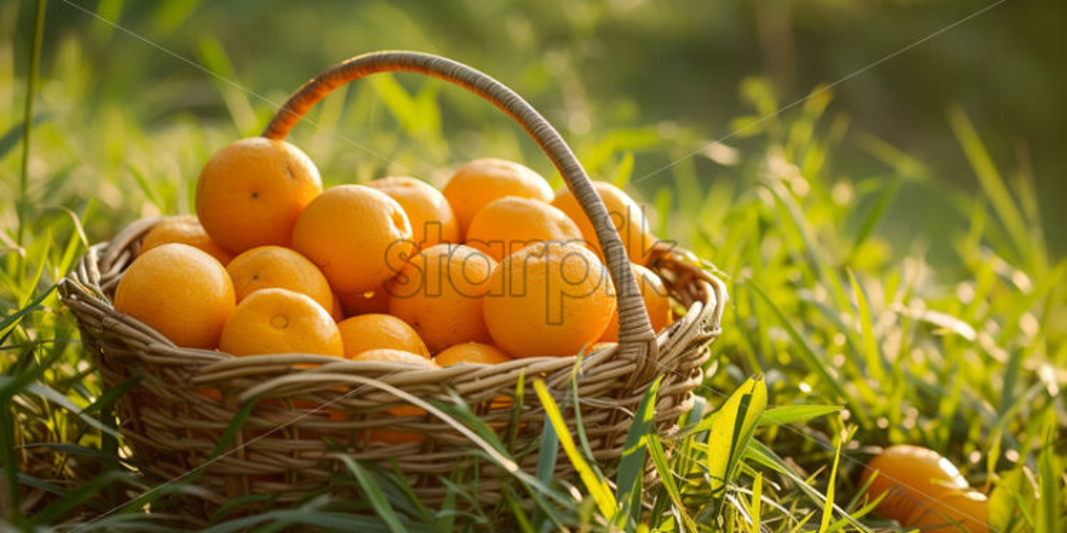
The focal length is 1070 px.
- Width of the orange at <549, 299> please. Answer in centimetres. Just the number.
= 7.7
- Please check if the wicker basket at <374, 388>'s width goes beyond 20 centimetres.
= yes
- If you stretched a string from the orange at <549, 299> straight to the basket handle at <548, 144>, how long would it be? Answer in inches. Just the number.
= 3.5
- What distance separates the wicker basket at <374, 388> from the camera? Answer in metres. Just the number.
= 0.548
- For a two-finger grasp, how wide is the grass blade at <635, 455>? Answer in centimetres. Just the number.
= 1.2
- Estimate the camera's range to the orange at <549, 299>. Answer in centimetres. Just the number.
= 61.4
